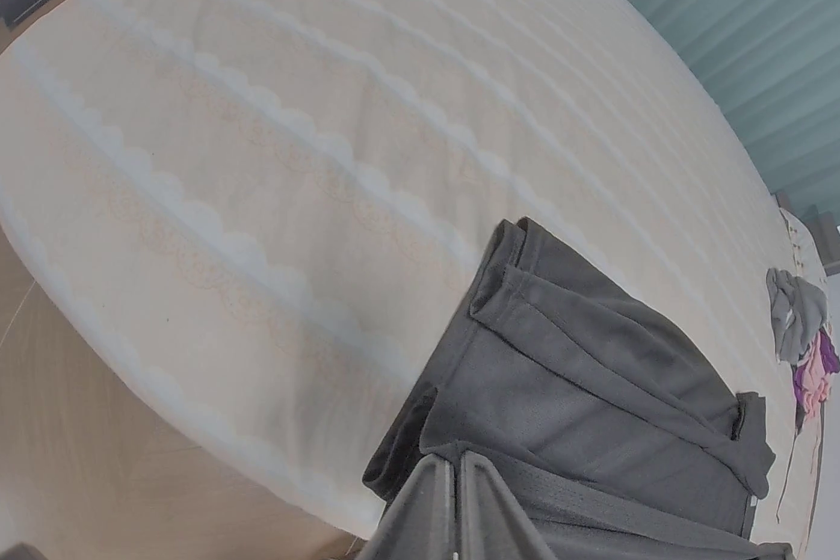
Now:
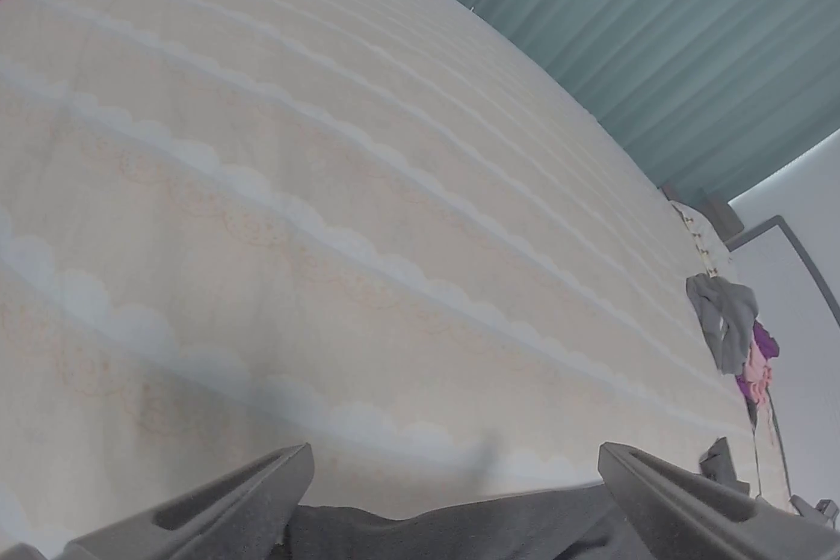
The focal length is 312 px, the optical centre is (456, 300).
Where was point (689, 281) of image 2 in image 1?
[771, 271]
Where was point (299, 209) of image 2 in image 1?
[525, 114]
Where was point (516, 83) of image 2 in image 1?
[648, 65]
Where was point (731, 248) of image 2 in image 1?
[828, 272]
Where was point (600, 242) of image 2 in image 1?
[693, 199]
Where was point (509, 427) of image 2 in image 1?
[614, 255]
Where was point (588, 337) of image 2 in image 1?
[669, 245]
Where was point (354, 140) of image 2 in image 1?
[547, 87]
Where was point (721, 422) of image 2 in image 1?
[765, 388]
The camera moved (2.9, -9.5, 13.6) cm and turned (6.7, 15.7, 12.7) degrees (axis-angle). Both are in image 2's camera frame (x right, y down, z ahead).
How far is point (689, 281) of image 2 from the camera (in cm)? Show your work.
In image 1: (771, 271)
Lens distortion: too large to triangulate
Estimated depth ~ 58.8 cm
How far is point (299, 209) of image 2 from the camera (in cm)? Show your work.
In image 1: (525, 114)
Lens distortion: too large to triangulate
Estimated depth ~ 13.4 cm
